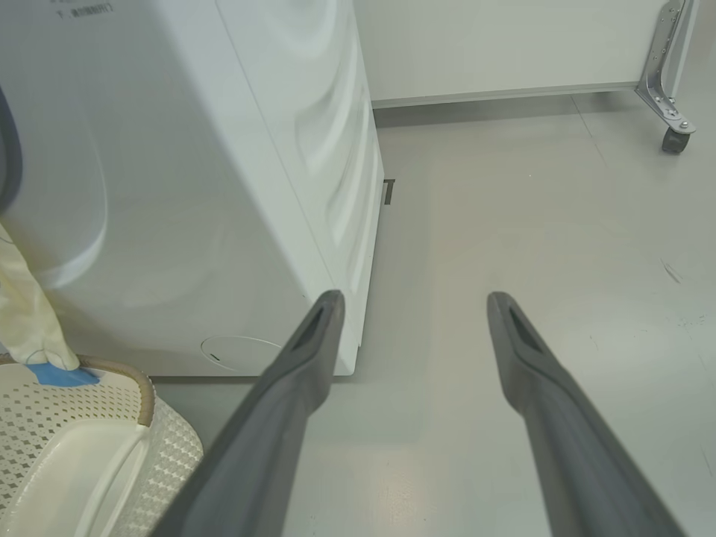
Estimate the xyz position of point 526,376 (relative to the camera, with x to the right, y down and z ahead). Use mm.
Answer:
(38, 24, 77)

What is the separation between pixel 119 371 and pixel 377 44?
771 millimetres

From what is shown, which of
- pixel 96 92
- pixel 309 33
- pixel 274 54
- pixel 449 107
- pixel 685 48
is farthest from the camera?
pixel 449 107

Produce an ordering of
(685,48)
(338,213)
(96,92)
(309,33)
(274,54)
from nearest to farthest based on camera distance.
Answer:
(96,92), (274,54), (309,33), (338,213), (685,48)

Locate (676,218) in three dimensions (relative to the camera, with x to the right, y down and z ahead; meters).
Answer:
(0.546, -0.088, 0.574)

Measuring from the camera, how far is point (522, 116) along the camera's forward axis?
0.919m

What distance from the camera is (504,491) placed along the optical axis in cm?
36.1

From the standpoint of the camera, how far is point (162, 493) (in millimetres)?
363

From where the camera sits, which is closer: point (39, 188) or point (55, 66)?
point (55, 66)

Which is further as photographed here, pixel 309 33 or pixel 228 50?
pixel 309 33

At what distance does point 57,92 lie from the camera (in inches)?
9.28

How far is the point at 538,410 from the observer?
0.069m

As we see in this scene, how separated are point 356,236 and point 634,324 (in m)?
0.408

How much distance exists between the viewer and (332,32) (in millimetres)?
459

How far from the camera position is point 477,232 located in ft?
2.137

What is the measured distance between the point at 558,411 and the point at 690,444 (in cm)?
46.2

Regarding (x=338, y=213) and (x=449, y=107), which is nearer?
(x=338, y=213)

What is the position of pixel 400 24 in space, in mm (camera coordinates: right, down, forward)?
(87, -498, 776)

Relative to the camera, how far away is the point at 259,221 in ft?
0.900

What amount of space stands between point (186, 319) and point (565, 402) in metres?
0.388

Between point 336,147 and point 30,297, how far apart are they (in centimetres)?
33.6

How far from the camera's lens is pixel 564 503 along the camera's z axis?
5.3 centimetres

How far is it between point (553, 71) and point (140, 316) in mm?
900
